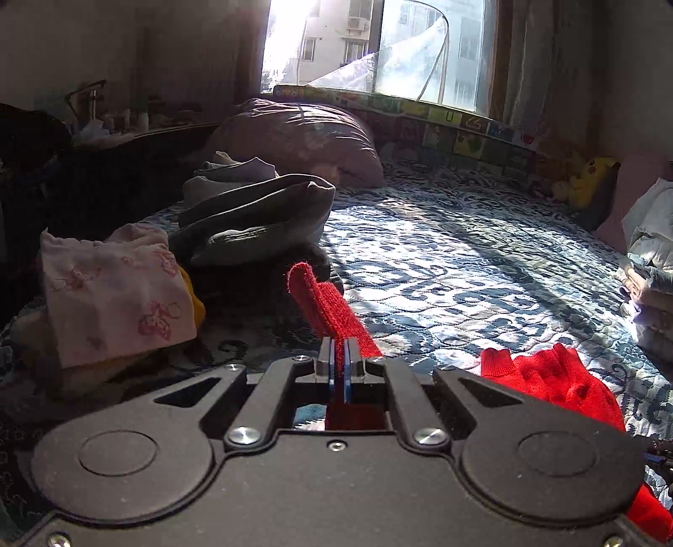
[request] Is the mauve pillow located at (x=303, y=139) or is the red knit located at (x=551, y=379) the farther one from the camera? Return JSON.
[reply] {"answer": "mauve pillow"}
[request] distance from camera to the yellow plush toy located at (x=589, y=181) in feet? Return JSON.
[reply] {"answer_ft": 4.3}
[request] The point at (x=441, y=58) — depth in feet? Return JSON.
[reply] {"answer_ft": 4.3}
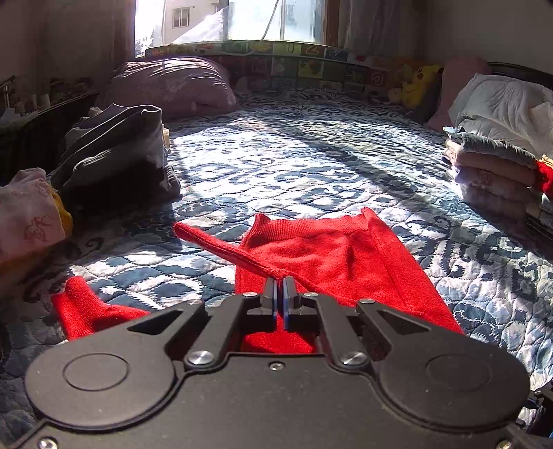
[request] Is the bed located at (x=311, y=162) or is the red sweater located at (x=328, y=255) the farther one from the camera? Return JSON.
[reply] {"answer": "bed"}
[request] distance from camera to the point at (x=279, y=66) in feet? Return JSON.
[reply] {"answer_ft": 4.8}
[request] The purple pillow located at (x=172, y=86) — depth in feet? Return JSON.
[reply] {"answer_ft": 3.2}
